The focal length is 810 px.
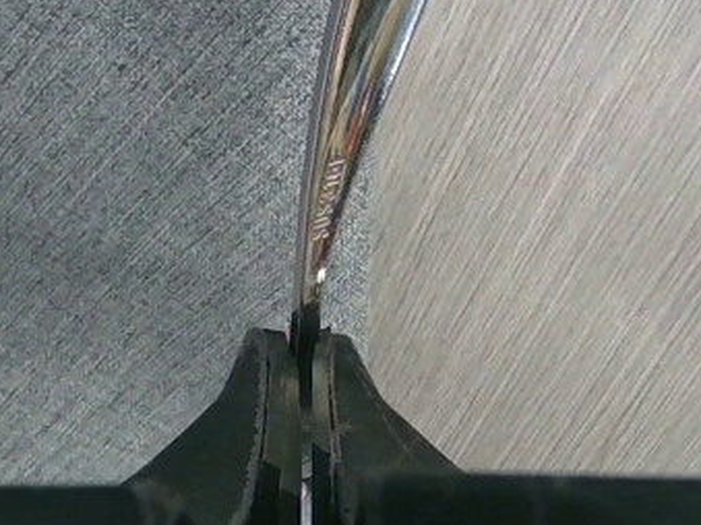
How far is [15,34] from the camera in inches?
5.42

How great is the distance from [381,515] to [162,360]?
15.7 centimetres

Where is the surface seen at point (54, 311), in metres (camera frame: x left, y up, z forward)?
(0.063, -0.010, 0.170)

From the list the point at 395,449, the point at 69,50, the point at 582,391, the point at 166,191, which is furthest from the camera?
the point at 582,391

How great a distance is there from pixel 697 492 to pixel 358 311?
159mm

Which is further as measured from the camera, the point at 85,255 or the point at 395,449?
the point at 85,255

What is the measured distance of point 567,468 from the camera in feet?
0.86

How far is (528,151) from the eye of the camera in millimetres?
189

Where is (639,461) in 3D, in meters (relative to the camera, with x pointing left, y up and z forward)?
(-0.096, -0.066, 0.274)

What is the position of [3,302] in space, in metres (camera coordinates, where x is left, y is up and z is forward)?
(0.072, -0.008, 0.165)

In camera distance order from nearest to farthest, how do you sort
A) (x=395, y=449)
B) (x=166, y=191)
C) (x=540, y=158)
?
(x=395, y=449), (x=166, y=191), (x=540, y=158)

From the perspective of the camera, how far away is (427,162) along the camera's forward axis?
18.1 centimetres

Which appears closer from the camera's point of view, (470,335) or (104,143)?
(104,143)

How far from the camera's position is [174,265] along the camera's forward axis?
0.571 ft

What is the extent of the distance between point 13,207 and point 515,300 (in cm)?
12.5

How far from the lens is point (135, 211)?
164 millimetres

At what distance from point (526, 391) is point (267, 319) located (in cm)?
8.6

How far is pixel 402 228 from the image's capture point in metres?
0.19

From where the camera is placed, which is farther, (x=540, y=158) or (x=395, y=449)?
(x=540, y=158)

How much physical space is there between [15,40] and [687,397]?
22.3cm

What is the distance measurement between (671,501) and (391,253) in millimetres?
158

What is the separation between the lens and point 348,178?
0.12 m

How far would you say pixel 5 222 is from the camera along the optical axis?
15.6 centimetres
